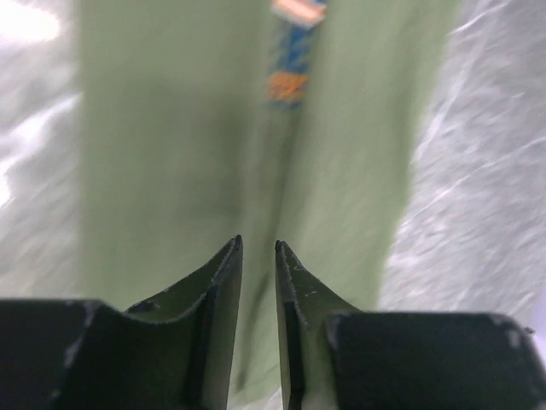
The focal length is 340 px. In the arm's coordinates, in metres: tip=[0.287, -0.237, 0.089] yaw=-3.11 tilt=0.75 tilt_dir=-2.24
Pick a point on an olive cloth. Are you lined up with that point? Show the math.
Olive cloth: at (188, 166)
Spot straight below the gripper: (200, 200)
Error right in the image: about -0.005 m
Error up in the image: about 0.022 m
Image right, in the arm's axes = (cos(yaw), sin(yaw)) = (cos(-3.11), sin(-3.11)) = (-1.000, -0.032)
Image up, in the arm's axes = (-sin(yaw), cos(yaw)) = (0.032, -1.000)
Move = error right * image right + error up * image up = -0.005 * (-1.000, -0.032) + 0.022 * (0.032, -1.000) = (0.006, -0.022) m
Goal = tip + move = (0.287, -0.237) + (0.006, -0.022) = (0.293, -0.259) m
Distance to move = sqrt(0.006^2 + (-0.022)^2) = 0.023 m
Lined up (within 0.02 m)? 0.023 >= 0.02, so no
